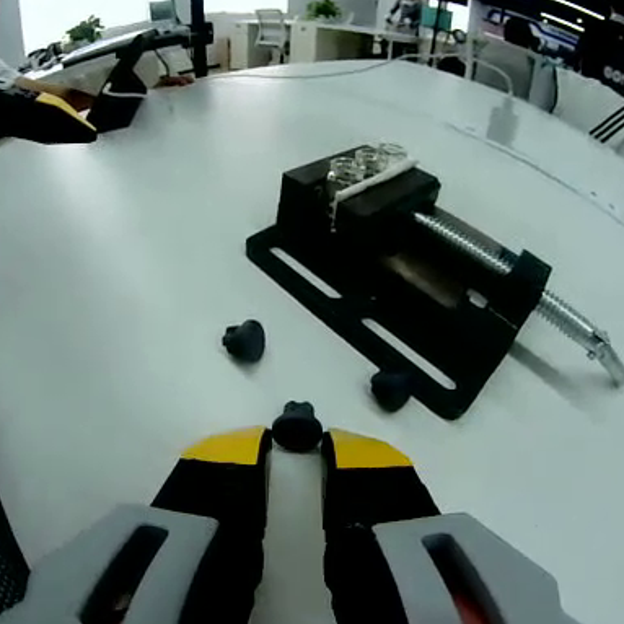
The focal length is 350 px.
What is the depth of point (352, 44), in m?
3.249
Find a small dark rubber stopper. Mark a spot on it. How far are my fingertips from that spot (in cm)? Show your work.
Where the fingertips would meet: at (297, 420), depth: about 12.5 cm
Small dark rubber stopper: at (245, 341), depth: about 14.5 cm
Ahead = object depth - fingertip depth = 14.5 - 12.5 = 2.0 cm
Right of the fingertips: about -2.2 cm
Down from the fingertips: about -2.8 cm
Total distance = sqrt(ahead^2 + right^2 + down^2) = sqrt(2.0^2 + (-2.2)^2 + (-2.8)^2) = 4.1 cm
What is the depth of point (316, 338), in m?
0.163
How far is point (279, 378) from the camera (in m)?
0.146
